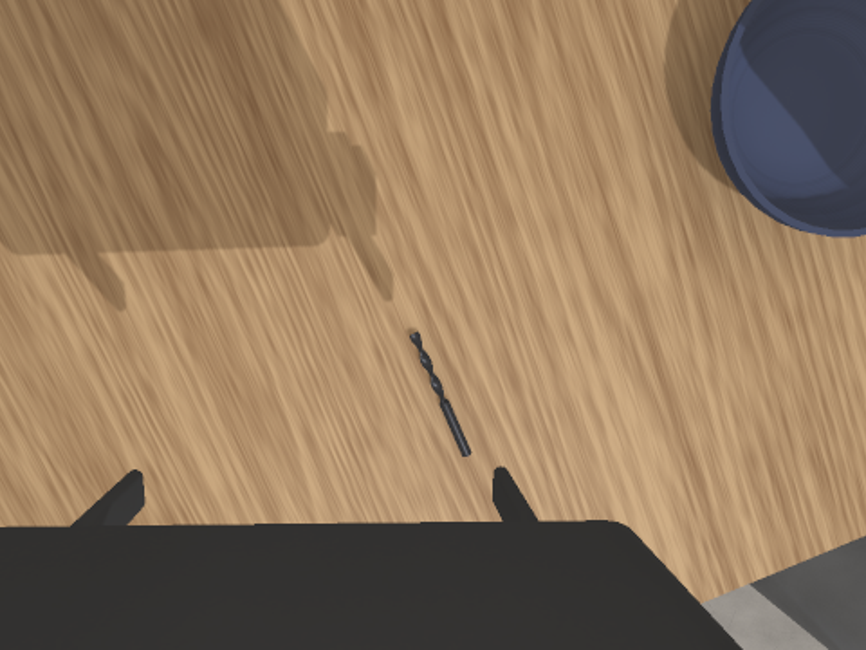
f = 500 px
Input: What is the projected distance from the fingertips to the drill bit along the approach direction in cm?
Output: 8.2
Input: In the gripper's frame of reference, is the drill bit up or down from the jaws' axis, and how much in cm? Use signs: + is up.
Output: +0.1
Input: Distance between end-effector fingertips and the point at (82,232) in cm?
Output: 15.9
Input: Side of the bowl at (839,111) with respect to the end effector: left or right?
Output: right
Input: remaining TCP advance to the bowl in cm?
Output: 9.2
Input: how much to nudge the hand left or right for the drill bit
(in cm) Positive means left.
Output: -5.0
